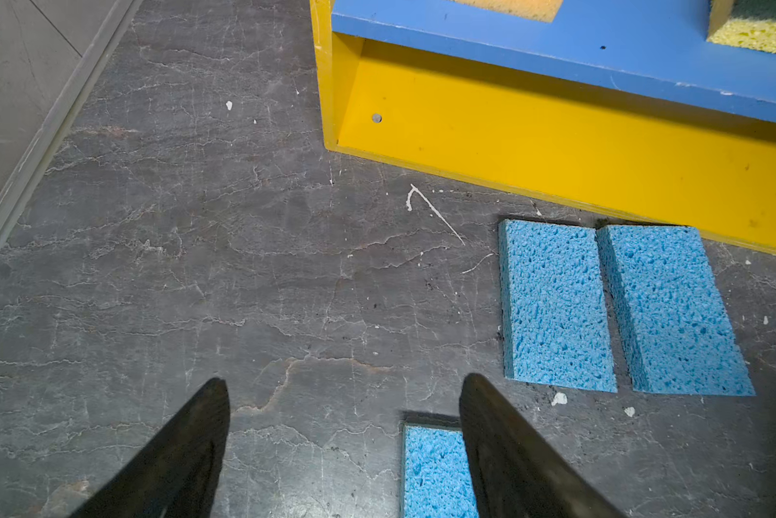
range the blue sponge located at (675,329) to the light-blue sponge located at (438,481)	211 mm
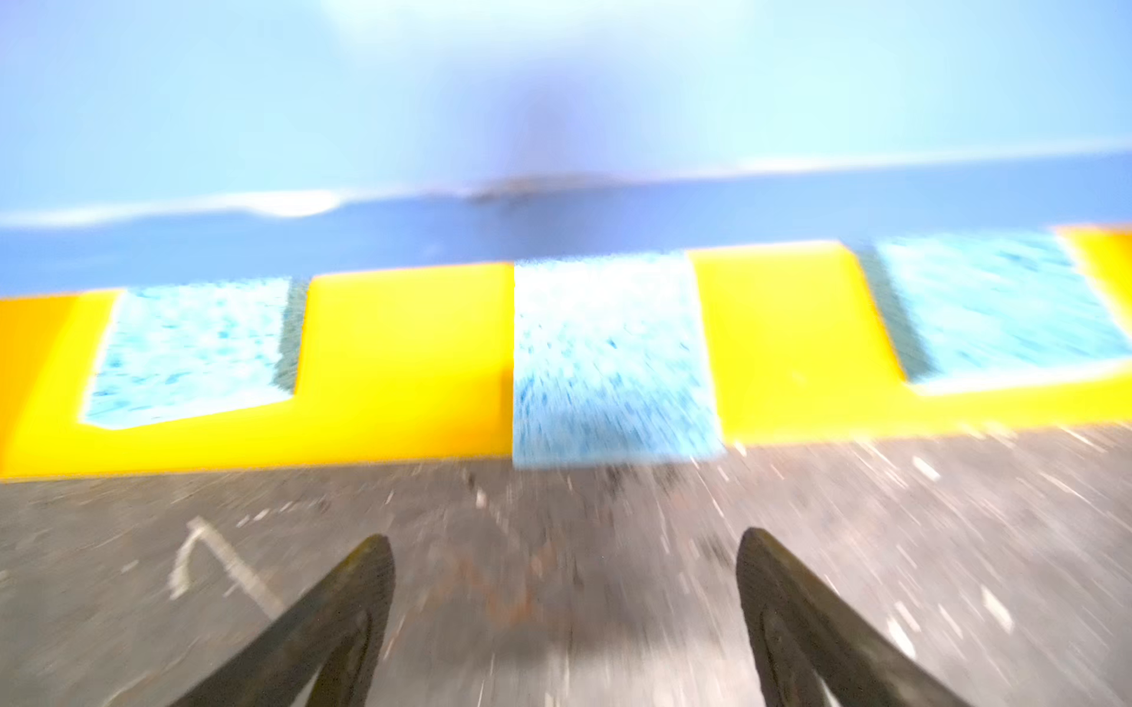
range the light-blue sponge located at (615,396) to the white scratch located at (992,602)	149 mm
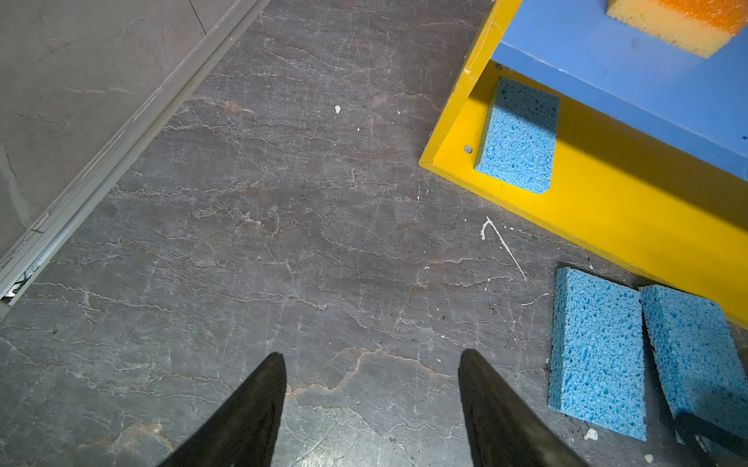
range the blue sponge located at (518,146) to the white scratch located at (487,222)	83 mm
